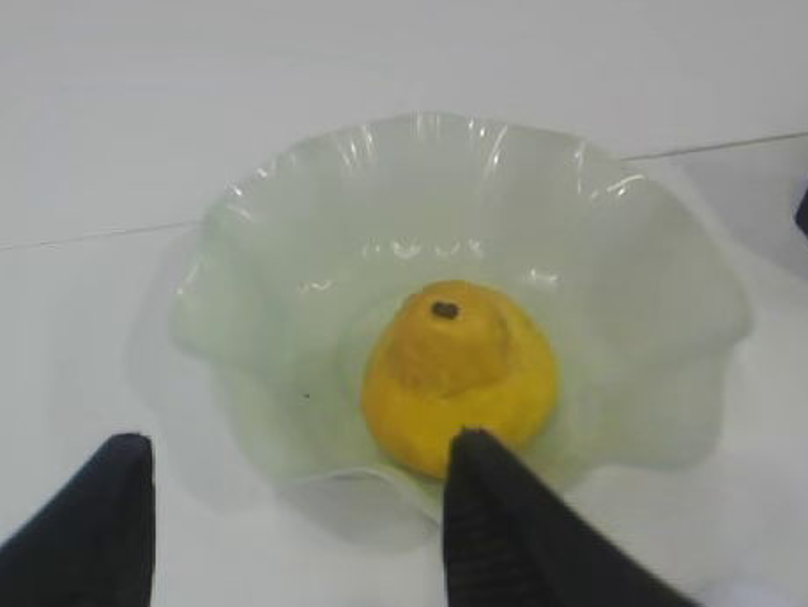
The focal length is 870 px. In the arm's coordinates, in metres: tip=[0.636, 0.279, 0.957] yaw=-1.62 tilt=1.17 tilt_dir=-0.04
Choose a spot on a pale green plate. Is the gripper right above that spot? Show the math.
Pale green plate: at (370, 213)
Where the gripper would land: below the image
Offset right in the image ≈ 0.035 m
Offset up in the image ≈ 0.253 m
Image right, in the arm's axes = (cos(yaw), sin(yaw)) = (cos(-1.62), sin(-1.62)) = (-0.049, -0.999)
Image up, in the arm's axes = (-sin(yaw), cos(yaw)) = (0.999, -0.049)
Move = offset right × image right + offset up × image up = 0.035 × (-0.049, -0.999) + 0.253 × (0.999, -0.049) = (0.251, -0.047) m
New position = tip + move = (0.636, 0.279) + (0.251, -0.047) = (0.887, 0.232) m
Length of the move = √(0.251² + (-0.047)²) = 0.255 m
Lined up (within 0.02 m)? 0.255 ≥ 0.02, so no
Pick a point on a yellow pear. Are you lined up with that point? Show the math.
Yellow pear: at (460, 360)
Where the gripper would land: below the image
Offset right in the image ≈ 0.053 m
Offset up in the image ≈ 0.123 m
Image right, in the arm's axes = (cos(yaw), sin(yaw)) = (cos(-1.62), sin(-1.62)) = (-0.049, -0.999)
Image up, in the arm's axes = (-sin(yaw), cos(yaw)) = (0.999, -0.049)
Move = offset right × image right + offset up × image up = 0.053 × (-0.049, -0.999) + 0.123 × (0.999, -0.049) = (0.120, -0.059) m
New position = tip + move = (0.636, 0.279) + (0.120, -0.059) = (0.756, 0.220) m
Length of the move = √(0.120² + (-0.059)²) = 0.134 m
Lined up (within 0.02 m)? 0.134 ≥ 0.02, so no
